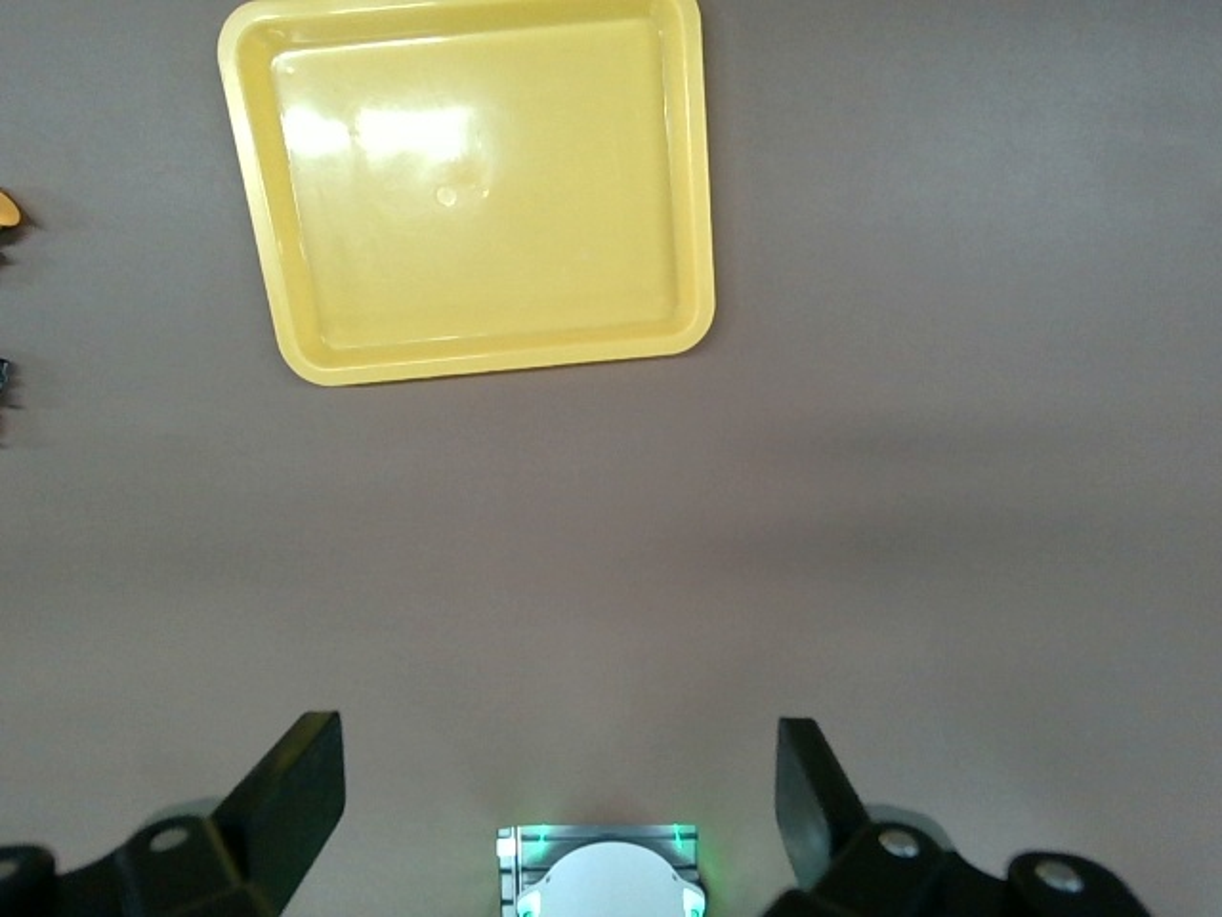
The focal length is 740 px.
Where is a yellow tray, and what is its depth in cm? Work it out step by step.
Location: (478, 172)
Edges: (248, 195), (706, 171)
Apparent size = sqrt((706 - 248)^2 + (195 - 171)^2) = 459 px
Real size ≈ 33.3 cm
Depth = focal length * real size / apparent size = 740 * 33.3 / 459 = 53.7 cm
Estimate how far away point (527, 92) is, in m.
0.541
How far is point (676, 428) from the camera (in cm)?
61.6
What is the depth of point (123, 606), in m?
0.649
